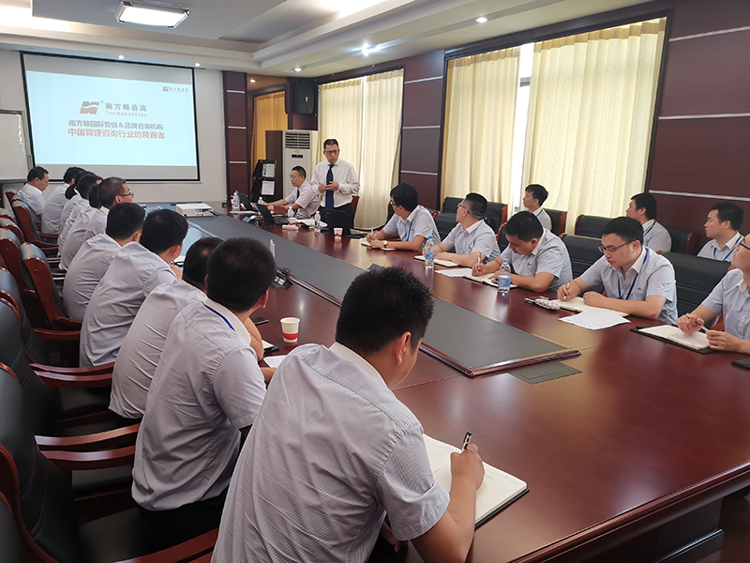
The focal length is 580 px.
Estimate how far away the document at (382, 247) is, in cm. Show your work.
Edge pixels: (360, 243), (396, 249)
Real size ≈ 29.8 cm
Size in pixels = √((396 − 360)² + (249 − 243)²) = 36 px
Depth = focal length × real size / size in pixels = 580 × 29.8 / 36 = 480.1 cm
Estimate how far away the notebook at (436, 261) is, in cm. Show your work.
Edge pixels: (414, 257), (458, 265)
Real size ≈ 32.8 cm
Size in pixels = √((458 − 414)² + (265 − 257)²) = 45 px
Depth = focal length × real size / size in pixels = 580 × 32.8 / 45 = 422.8 cm
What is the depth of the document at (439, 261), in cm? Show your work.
Edge pixels: (414, 257), (458, 265)
Real size ≈ 32.8 cm
Size in pixels = √((458 − 414)² + (265 − 257)²) = 45 px
Depth = focal length × real size / size in pixels = 580 × 32.8 / 45 = 422.8 cm
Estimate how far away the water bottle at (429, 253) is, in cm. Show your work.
Edge pixels: (428, 236), (430, 269)
Real size ≈ 22.5 cm
Size in pixels = √((430 − 428)² + (269 − 236)²) = 33 px
Depth = focal length × real size / size in pixels = 580 × 22.5 / 33 = 395.5 cm
